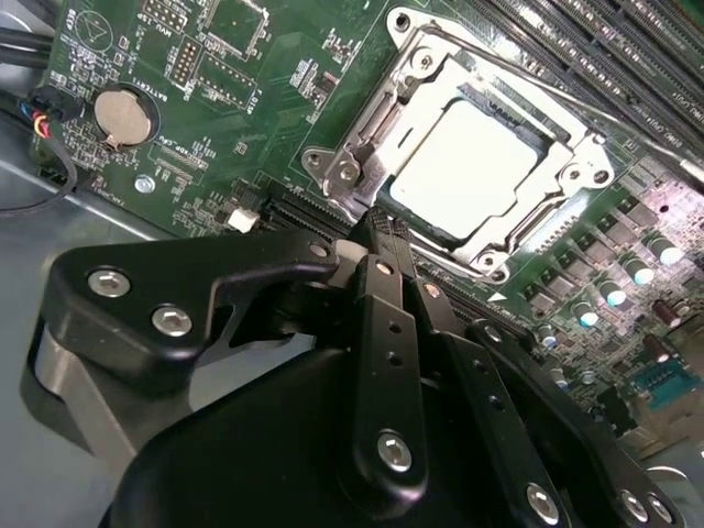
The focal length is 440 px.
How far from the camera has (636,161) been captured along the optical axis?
16.1cm

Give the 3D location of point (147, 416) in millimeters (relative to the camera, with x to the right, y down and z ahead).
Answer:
(-30, 23, 65)

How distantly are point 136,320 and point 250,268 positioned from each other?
28mm

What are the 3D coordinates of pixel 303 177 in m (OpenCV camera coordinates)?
(-0.018, -0.033, 0.171)

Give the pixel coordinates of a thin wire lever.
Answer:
(484, 50)

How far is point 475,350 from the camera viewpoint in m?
0.098

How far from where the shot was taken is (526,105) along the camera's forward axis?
0.150 metres

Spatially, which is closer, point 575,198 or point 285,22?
point 285,22

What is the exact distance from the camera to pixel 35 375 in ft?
0.243

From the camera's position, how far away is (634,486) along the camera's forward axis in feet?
0.267

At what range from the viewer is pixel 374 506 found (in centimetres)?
5.8

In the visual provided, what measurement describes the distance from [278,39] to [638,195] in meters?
0.146

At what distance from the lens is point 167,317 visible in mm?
70

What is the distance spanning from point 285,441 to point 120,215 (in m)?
0.152

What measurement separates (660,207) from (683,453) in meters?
0.118

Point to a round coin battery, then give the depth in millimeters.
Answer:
[119, 116], 154 millimeters

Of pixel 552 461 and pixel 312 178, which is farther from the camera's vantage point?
pixel 312 178

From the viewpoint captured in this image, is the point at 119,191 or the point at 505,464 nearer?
the point at 505,464

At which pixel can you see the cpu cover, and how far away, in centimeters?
(567, 177), 15.9 centimeters

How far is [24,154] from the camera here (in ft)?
0.561
